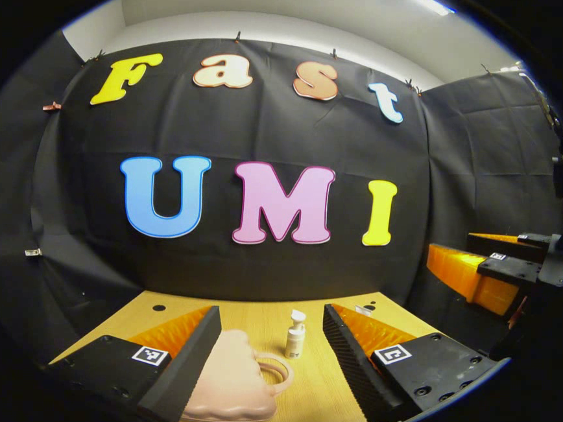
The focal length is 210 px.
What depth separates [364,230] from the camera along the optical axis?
0.818 meters

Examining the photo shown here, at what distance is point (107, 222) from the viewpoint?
603mm

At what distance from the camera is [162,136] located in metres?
0.629

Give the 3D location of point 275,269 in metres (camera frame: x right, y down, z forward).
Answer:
(-0.020, 0.252, 0.774)

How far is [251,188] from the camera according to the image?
71.7cm

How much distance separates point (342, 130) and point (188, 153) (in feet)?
1.994

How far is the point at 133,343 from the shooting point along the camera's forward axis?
6.2 cm

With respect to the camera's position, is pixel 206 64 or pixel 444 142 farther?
pixel 444 142

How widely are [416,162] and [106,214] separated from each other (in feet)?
4.655

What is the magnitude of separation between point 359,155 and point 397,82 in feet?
2.552

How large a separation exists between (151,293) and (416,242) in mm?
1294

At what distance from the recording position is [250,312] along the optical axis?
725 mm

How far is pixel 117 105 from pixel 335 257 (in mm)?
1181

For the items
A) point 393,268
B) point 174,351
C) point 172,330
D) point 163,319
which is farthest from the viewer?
point 393,268

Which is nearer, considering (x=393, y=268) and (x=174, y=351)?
(x=174, y=351)

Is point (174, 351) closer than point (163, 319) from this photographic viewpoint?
Yes

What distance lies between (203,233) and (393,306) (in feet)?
2.799

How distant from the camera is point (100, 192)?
22.77 inches

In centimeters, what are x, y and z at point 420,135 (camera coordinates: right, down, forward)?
(77.4, -47.9, 90.1)

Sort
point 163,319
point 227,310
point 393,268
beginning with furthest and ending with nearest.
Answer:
point 393,268 → point 227,310 → point 163,319

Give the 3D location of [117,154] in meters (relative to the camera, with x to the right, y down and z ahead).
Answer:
(-0.621, -0.247, 0.585)

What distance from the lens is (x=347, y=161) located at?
793mm

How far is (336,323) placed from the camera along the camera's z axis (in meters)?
0.113
